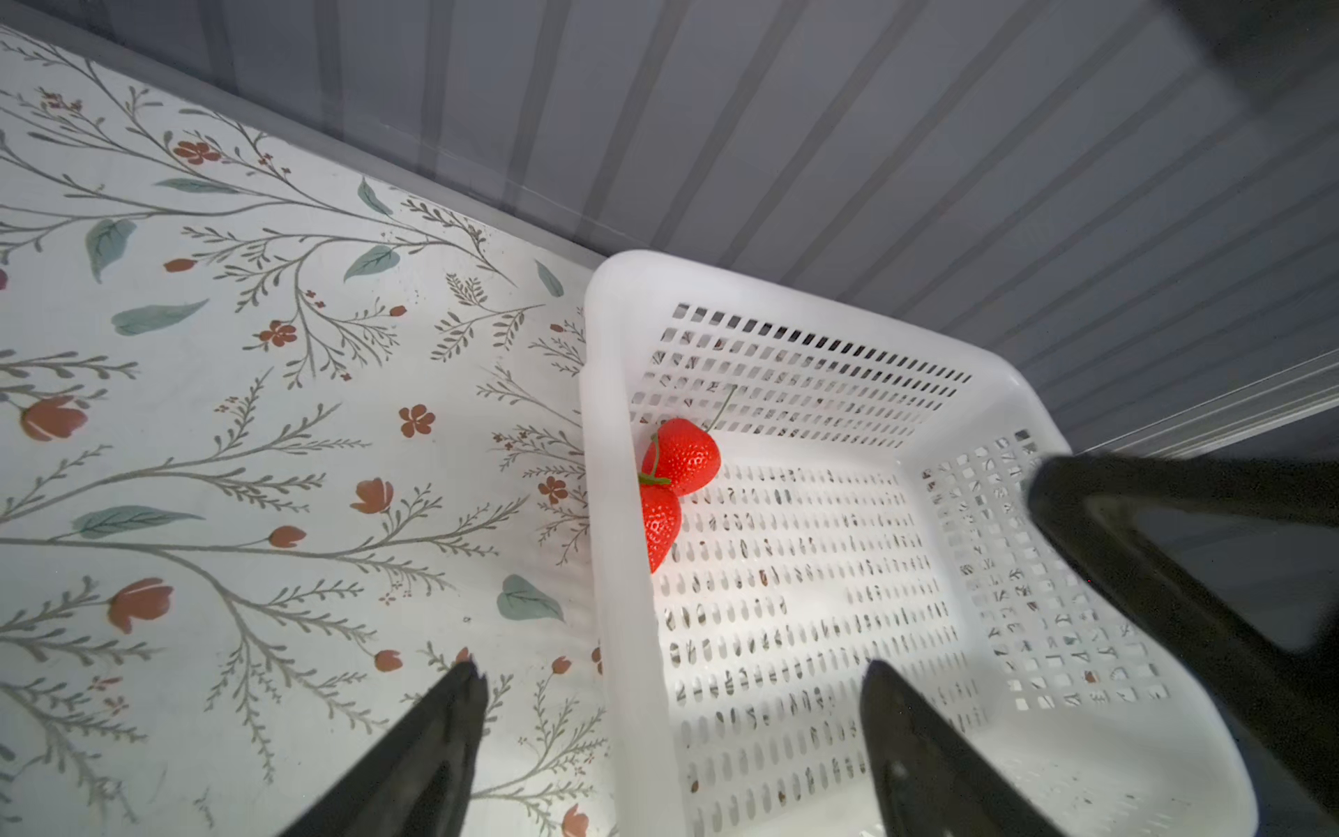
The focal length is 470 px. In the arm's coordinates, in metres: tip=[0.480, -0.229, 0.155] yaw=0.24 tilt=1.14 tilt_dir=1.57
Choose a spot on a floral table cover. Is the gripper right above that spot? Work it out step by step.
Floral table cover: pixel (217, 435)
Spot straight below the gripper: (516, 728)
Error right in the picture: about -0.138 m
Error up in the picture: about 0.091 m
Picture right, in the arm's axes = (cos(yaw), sin(yaw)) = (cos(0.24), sin(0.24)) = (0.971, 0.238)
Picture up, in the arm's axes = (-sin(yaw), cos(yaw)) = (-0.238, 0.971)
Move = error right * picture right + error up * picture up = -0.138 * (0.971, 0.238) + 0.091 * (-0.238, 0.971) = (-0.156, 0.056) m
Target = tip + move = (0.480, -0.229) + (-0.156, 0.056) = (0.324, -0.173) m
Length of the move = sqrt((-0.156)^2 + 0.056^2) = 0.166 m
Lined up (within 0.02 m)? 0.166 >= 0.02, so no
